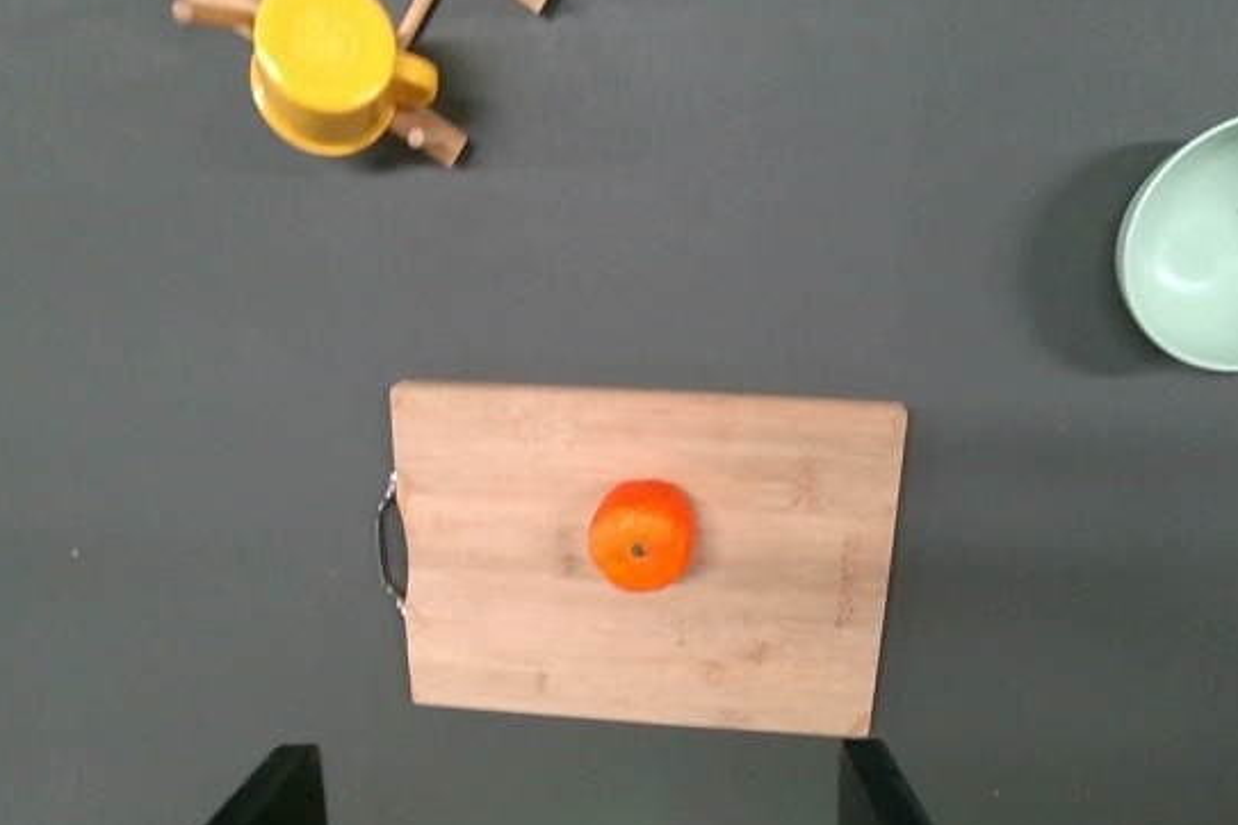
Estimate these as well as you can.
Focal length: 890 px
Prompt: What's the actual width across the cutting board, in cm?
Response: About 32.4 cm.

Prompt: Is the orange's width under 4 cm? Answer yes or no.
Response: No.

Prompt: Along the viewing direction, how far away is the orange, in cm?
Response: About 52.8 cm.

